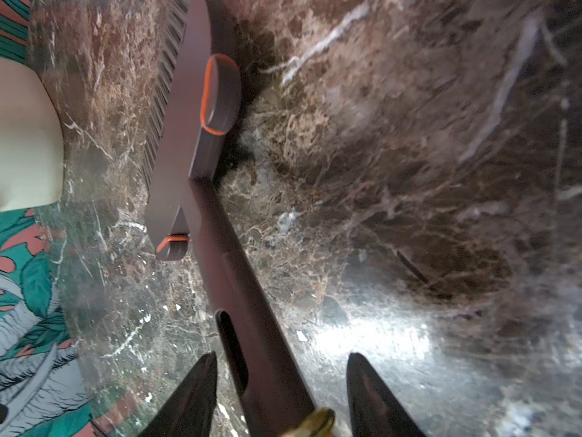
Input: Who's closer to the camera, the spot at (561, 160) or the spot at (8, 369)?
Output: the spot at (561, 160)
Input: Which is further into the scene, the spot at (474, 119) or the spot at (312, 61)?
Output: the spot at (312, 61)
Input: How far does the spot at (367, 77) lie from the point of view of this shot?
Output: approximately 0.108 m
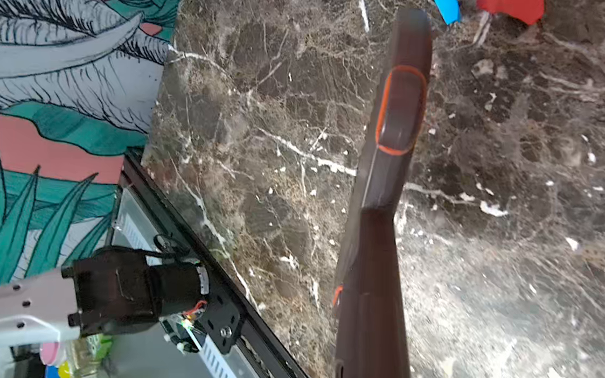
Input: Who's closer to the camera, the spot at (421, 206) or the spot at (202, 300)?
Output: the spot at (421, 206)
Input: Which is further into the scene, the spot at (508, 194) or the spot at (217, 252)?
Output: the spot at (217, 252)
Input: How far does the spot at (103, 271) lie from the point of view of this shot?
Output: approximately 0.434 m
